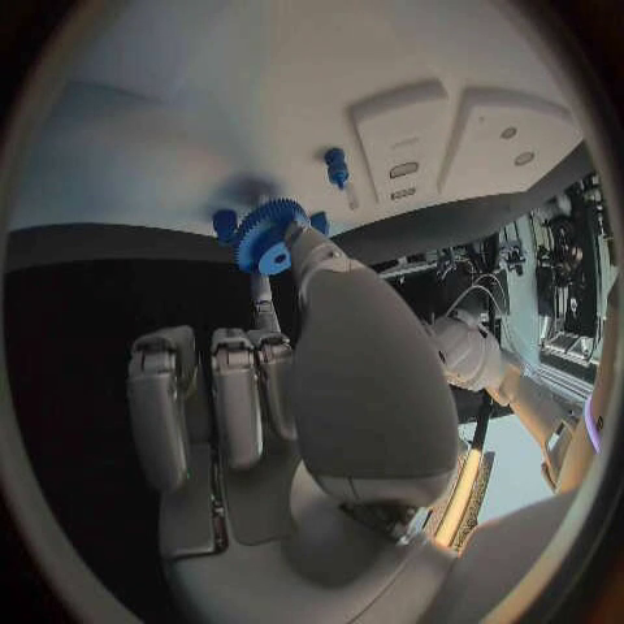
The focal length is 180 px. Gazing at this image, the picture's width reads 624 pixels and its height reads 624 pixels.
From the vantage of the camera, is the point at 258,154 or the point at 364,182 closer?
the point at 258,154

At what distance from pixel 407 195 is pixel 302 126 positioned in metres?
0.126

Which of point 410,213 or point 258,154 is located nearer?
point 258,154

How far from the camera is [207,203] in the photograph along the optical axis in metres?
0.117

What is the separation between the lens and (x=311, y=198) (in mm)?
148

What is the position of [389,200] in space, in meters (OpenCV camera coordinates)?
(0.083, -0.092, 0.153)

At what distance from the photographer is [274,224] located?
12.1cm

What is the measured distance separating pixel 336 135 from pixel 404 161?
5.4cm

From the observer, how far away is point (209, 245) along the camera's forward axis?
0.644 feet

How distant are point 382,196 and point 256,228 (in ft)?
0.389

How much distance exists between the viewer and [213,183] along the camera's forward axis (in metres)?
0.099

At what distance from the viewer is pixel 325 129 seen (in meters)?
0.078

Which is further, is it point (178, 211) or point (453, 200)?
point (453, 200)

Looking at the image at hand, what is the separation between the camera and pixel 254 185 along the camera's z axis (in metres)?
0.114

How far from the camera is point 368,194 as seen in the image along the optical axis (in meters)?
0.152

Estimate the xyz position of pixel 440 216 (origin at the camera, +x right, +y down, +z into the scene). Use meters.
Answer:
(0.205, -0.120, 0.209)

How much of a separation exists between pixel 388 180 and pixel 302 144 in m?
0.075

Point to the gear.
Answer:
(269, 237)
